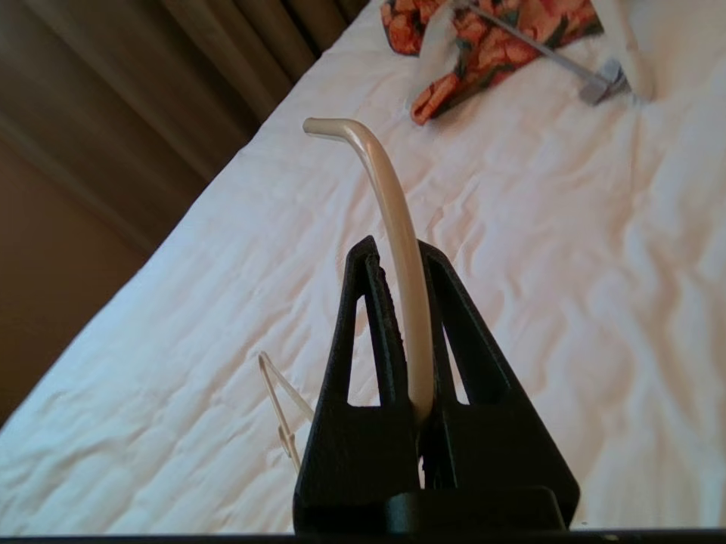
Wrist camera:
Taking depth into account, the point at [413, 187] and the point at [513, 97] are 6.7 inches apart.
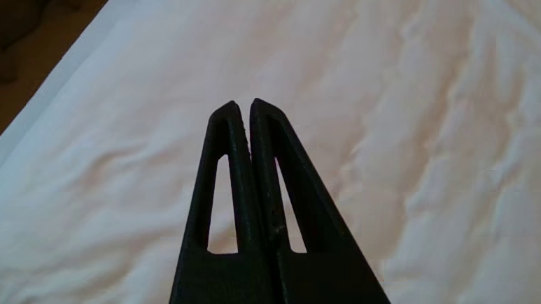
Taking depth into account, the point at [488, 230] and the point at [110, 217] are 13.3 inches apart.
